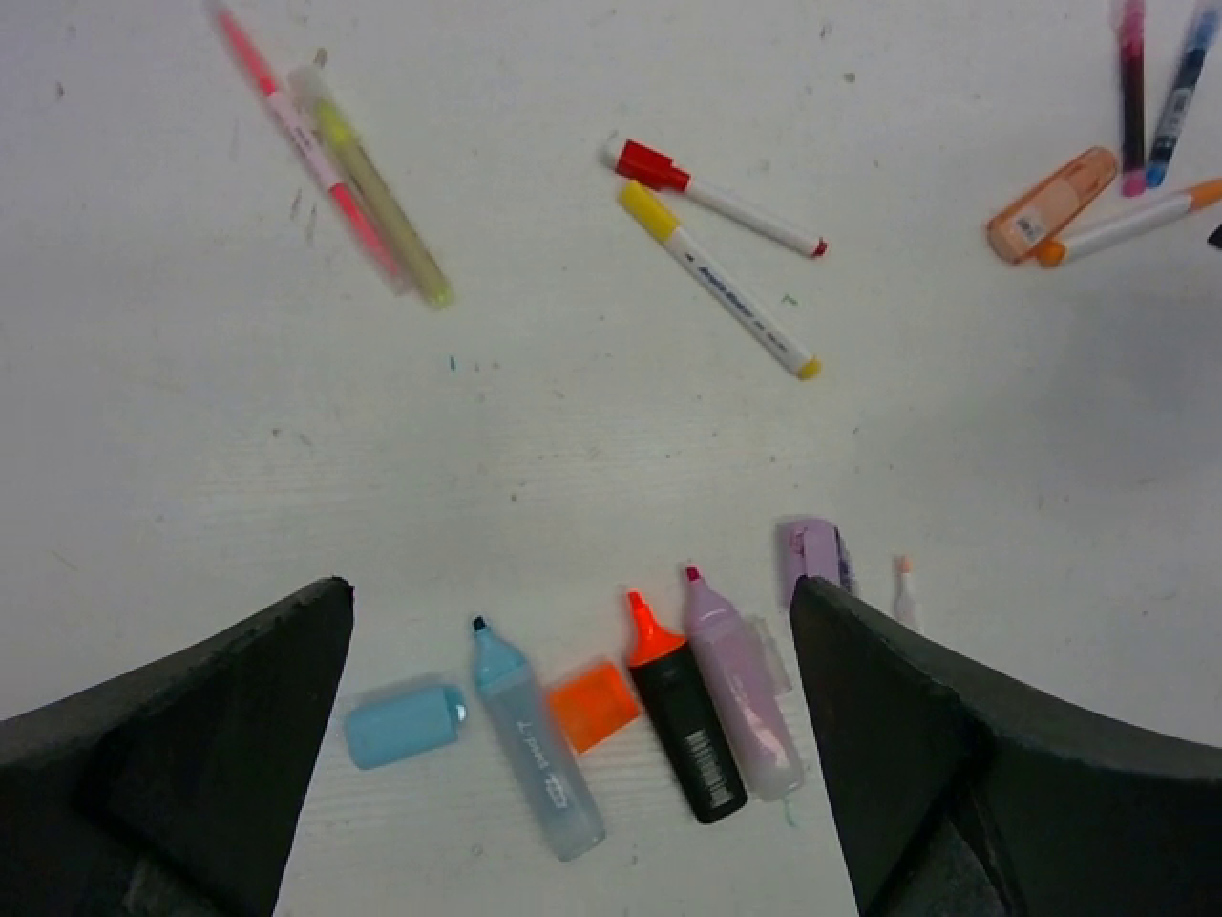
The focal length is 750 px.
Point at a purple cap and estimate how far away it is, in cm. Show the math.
Location: (816, 558)
Opposite edges: (777, 565), (848, 553)
Apparent size = √((848 - 777)² + (565 - 553)²) = 72 px
Physical size ≈ 3.3 cm
Depth = focal length · physical size / apparent size = 750 · 3.3 / 72 = 34.4 cm
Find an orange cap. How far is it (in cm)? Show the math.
Location: (594, 705)
Opposite edges: (559, 725), (628, 684)
Apparent size = √((628 - 559)² + (725 - 684)²) = 80 px
Physical size ≈ 3.2 cm
Depth = focal length · physical size / apparent size = 750 · 3.2 / 80 = 30.0 cm
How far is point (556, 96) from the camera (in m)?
0.346
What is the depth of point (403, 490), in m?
0.312
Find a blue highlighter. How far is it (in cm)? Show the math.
Location: (537, 747)
Opposite edges: (475, 618), (584, 851)
Apparent size = √((584 - 475)² + (851 - 618)²) = 257 px
Physical size ≈ 10.3 cm
Depth = focal length · physical size / apparent size = 750 · 10.3 / 257 = 30.1 cm
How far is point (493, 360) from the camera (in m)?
0.325
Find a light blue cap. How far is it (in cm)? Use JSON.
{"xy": [403, 726], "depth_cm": 28.5}
